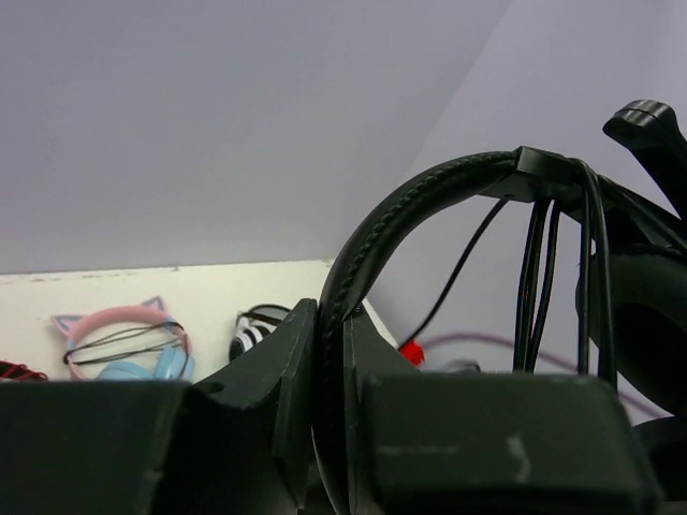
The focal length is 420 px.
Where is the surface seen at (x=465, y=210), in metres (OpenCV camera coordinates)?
(0.258, -0.113, 0.909)

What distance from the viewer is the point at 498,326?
863 mm

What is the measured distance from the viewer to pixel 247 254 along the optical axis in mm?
942

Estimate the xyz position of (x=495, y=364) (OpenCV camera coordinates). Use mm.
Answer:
(310, 211, 870)

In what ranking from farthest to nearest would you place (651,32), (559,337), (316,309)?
(559,337) > (651,32) > (316,309)

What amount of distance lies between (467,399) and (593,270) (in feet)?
0.413

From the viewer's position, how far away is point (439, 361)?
974 millimetres

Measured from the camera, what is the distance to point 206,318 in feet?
2.614

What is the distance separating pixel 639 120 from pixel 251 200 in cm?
75.8

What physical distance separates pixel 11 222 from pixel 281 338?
709 mm

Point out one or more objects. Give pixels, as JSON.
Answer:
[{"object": "thin black cable", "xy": [534, 279]}]

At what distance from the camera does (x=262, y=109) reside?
2.282 feet

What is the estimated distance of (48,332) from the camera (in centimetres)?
63.7

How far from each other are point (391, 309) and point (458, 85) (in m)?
0.549

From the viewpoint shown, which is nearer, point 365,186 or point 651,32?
point 651,32

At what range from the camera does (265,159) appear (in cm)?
77.5

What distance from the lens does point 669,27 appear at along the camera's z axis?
0.632 m

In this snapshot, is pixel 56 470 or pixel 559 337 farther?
pixel 559 337
